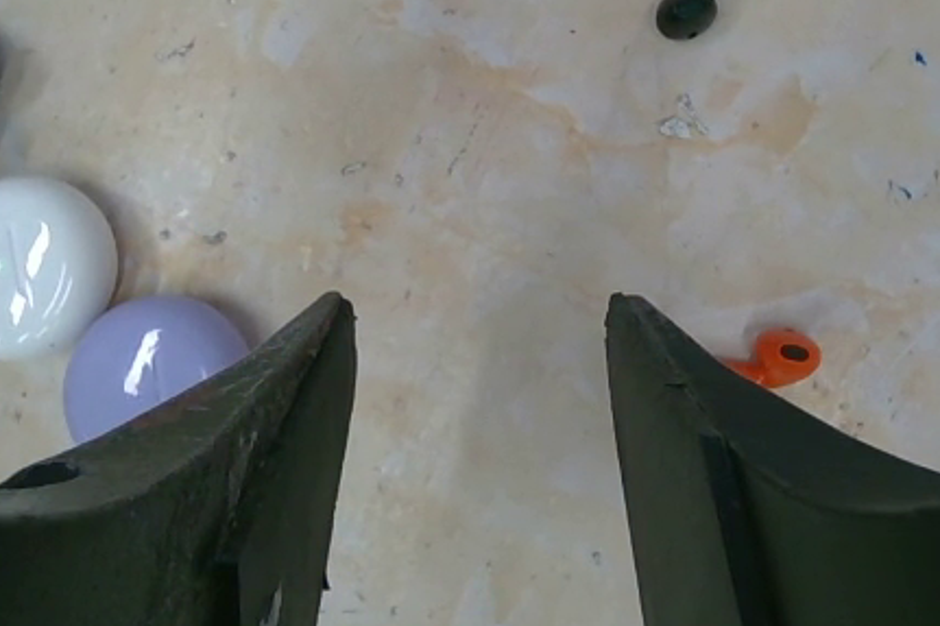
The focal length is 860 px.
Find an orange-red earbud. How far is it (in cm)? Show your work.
Position in the image: (786, 356)
Endpoints: (760, 339), (789, 382)
Apparent span = sqrt((789 - 760)^2 + (382 - 339)^2) = 52 px
True span ≈ 1.2 cm
Depth = focal length * true span / apparent span = 860 * 1.2 / 52 = 19.8 cm
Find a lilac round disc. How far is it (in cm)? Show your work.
Position in the image: (151, 345)
Endpoints: (63, 397), (217, 311)
Apparent span = sqrt((217 - 63)^2 + (397 - 311)^2) = 176 px
True span ≈ 4.4 cm
Depth = focal length * true span / apparent span = 860 * 4.4 / 176 = 21.5 cm
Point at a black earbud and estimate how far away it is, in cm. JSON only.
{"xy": [690, 7], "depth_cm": 21.2}
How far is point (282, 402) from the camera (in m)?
0.096
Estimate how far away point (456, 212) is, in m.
0.226
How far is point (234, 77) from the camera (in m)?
0.237
